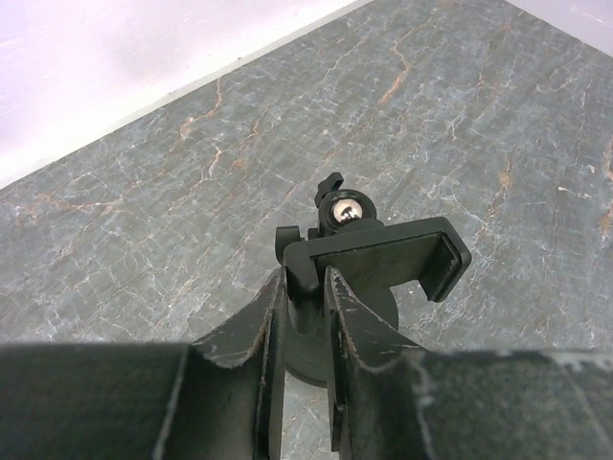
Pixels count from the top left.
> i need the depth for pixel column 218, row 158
415 mm.
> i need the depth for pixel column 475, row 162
404 mm.
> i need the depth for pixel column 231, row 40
498 mm.
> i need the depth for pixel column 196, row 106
456 mm.
